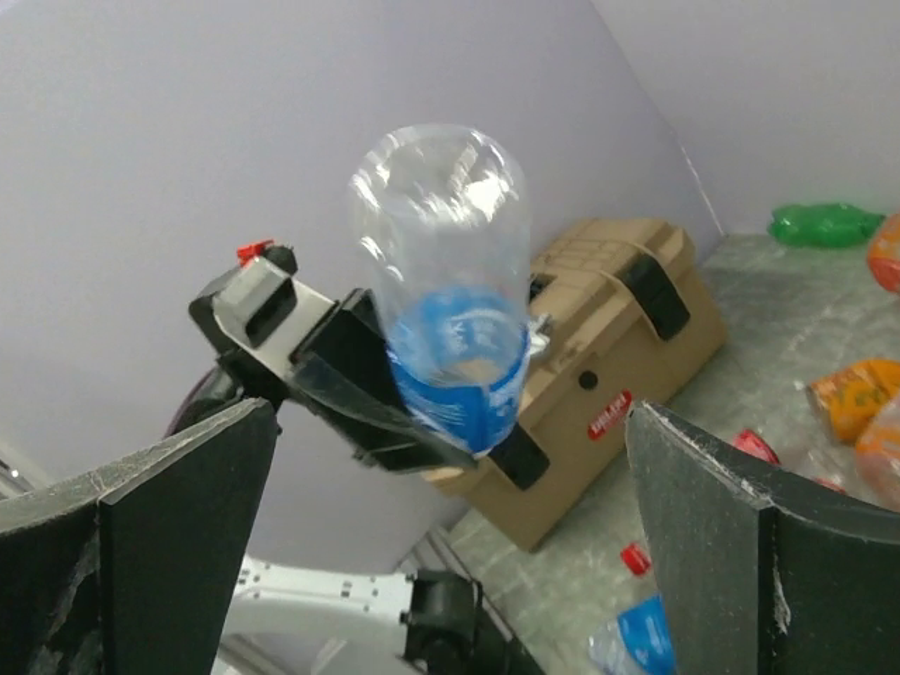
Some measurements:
The blue label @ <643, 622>, when compared with the bottle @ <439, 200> in the photo, sits on the right.
For the red cap @ <634, 556> to get to the bottle, it must be dragged across the image to the left.
Sliding the blue label over to the bottle would move it in the image in this vertical direction: up.
Looking at the image, the bottle is positioned relative to the red cap @ <634, 556> in this vertical direction: up.
